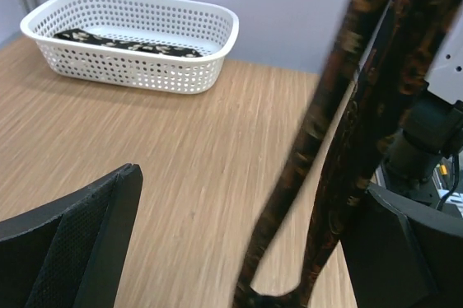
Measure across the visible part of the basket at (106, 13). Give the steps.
Actual size ≈ 34.7 cm
Edge pixels: (20, 24), (228, 53)
Size in the image = √((228 − 20)² + (53 − 24)²) = 210 px
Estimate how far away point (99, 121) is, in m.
0.503
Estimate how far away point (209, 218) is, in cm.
39.5
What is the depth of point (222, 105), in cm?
56.7
